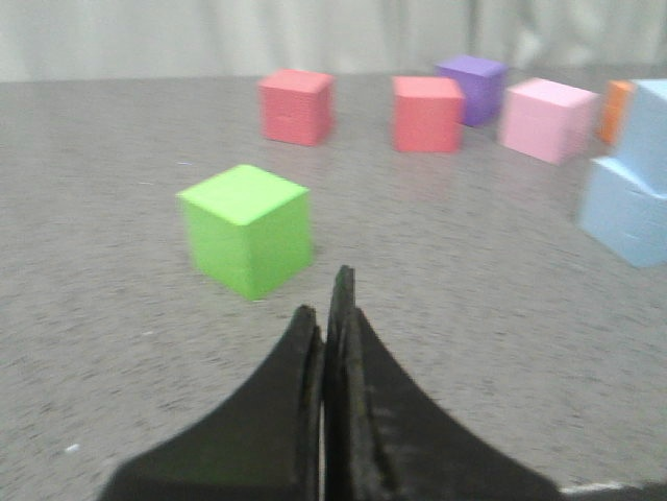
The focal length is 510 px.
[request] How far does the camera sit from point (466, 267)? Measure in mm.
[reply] 370 millimetres
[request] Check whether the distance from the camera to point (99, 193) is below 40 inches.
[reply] yep
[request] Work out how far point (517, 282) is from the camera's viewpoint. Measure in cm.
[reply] 35.7 centimetres
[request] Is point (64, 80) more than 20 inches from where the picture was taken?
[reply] yep
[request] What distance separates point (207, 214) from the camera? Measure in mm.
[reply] 322 millimetres
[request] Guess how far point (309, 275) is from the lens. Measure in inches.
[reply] 14.3 inches
